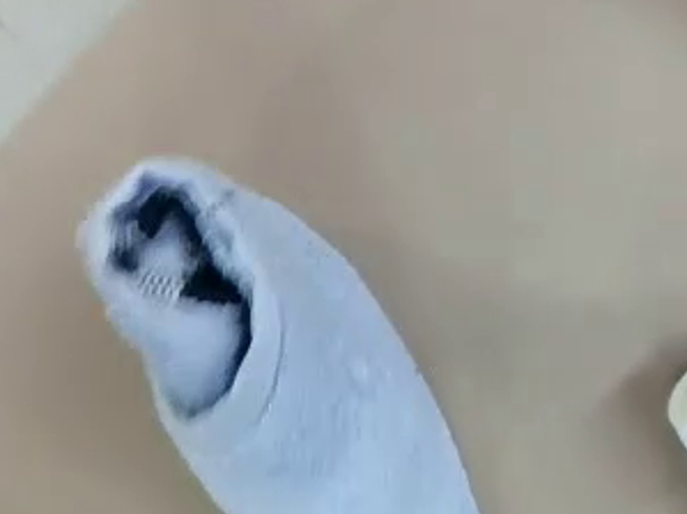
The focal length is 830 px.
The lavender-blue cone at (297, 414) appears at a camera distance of 158 millimeters.
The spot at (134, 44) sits 318 millimeters from the camera.
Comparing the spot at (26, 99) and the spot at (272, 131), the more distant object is the spot at (26, 99).
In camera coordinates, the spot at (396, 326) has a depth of 328 millimeters.
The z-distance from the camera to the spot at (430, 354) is 331 millimeters.
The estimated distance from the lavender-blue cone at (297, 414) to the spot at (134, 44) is 211 millimeters.
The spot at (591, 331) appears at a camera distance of 332 millimeters.
